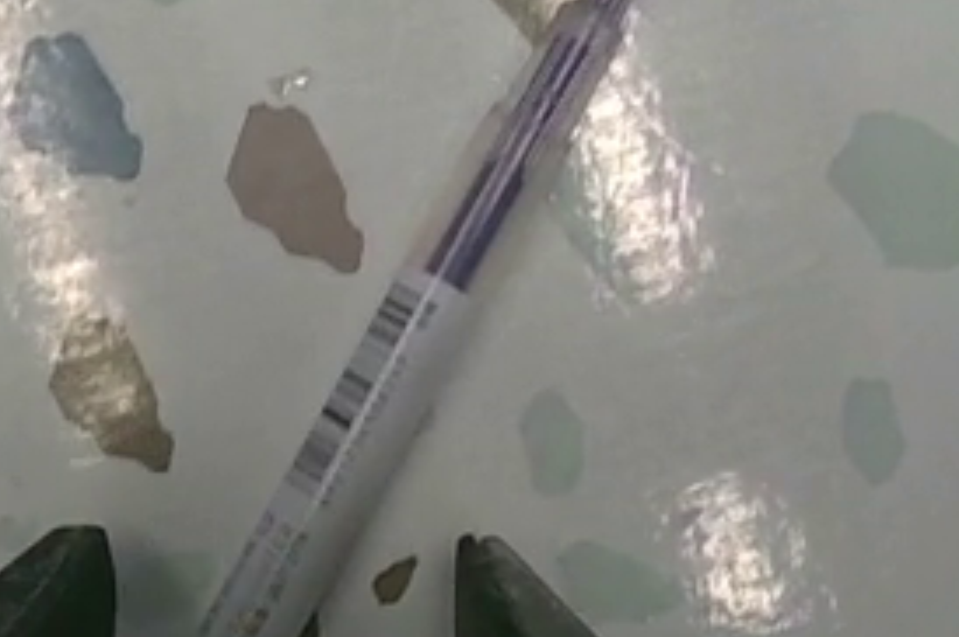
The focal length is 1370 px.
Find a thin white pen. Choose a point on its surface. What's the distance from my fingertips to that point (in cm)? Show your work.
Where the fingertips would meet: pixel (282, 569), depth ≈ 14.8 cm
Thin white pen: pixel (355, 446), depth ≈ 15.3 cm
Forward = object depth - fingertip depth = 15.3 - 14.8 = 0.5 cm
Right of the fingertips ≈ 0.8 cm
Down from the fingertips ≈ -1.3 cm
Straight-line distance = sqrt(forward^2 + right^2 + down^2) = sqrt(0.5^2 + 0.8^2 + (-1.3)^2) = 1.6 cm
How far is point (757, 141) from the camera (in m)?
0.154
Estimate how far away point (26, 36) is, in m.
0.155
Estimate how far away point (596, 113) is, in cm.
15.4
